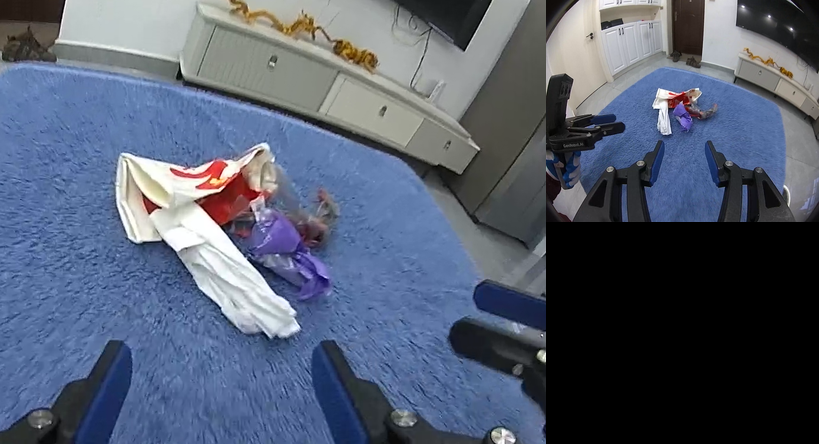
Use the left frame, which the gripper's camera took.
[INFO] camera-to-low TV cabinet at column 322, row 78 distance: 1535 mm
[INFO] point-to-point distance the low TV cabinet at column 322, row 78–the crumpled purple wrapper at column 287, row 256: 1469 mm
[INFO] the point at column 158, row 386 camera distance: 161 mm
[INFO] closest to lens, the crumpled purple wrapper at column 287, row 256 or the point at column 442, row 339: The crumpled purple wrapper at column 287, row 256
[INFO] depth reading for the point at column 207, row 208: 248 mm
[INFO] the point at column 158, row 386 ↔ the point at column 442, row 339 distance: 252 mm
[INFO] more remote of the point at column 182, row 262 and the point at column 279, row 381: The point at column 182, row 262
